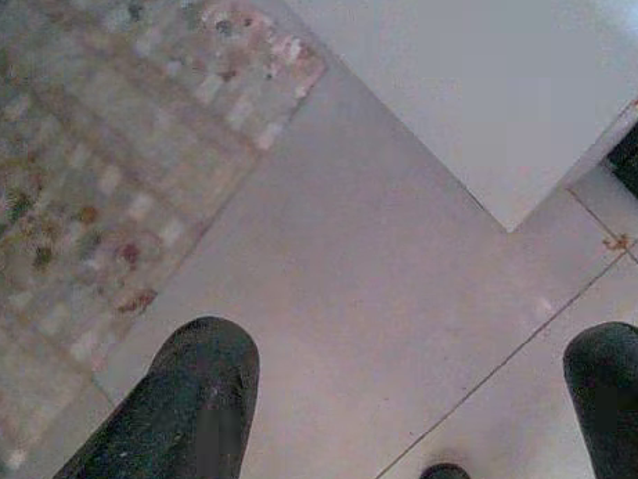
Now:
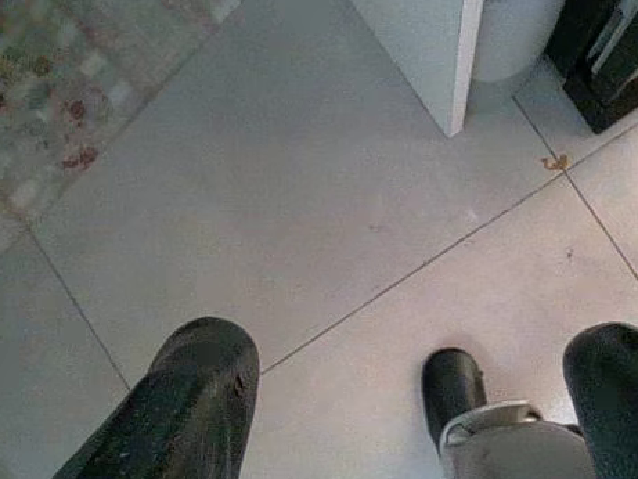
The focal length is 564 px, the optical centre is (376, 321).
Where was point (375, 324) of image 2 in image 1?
[468, 424]
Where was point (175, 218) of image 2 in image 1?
hidden
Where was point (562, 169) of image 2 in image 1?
[624, 248]
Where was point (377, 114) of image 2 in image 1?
[436, 219]
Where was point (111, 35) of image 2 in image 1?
[155, 175]
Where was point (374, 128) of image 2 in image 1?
[435, 232]
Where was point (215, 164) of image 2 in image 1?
[279, 288]
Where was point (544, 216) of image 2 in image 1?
[615, 295]
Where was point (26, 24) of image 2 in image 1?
[68, 176]
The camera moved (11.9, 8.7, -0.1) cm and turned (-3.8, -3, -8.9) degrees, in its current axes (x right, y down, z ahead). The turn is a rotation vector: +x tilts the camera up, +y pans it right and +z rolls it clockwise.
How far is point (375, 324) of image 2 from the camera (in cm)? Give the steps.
In image 1: (468, 424)
Lens distortion: small
Without the rotation = (468, 424) rotated by (3.8, 3, 8.9) degrees = (483, 402)
Shift in x = 483 - 375 = 108 px
Pixels from centre = 483 - 376 = 107 px
Depth = (focal length * move right - pixels from centre * move ahead) / shift = (564 * 11.9 - 107 * (-0.1)) / 108 = (6711.6 - (-10.7)) / 108 = 6722.3 / 108 = 62.2 cm
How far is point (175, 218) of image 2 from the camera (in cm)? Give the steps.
In image 1: hidden, so can't triangulate
Depth: about 65.3 cm
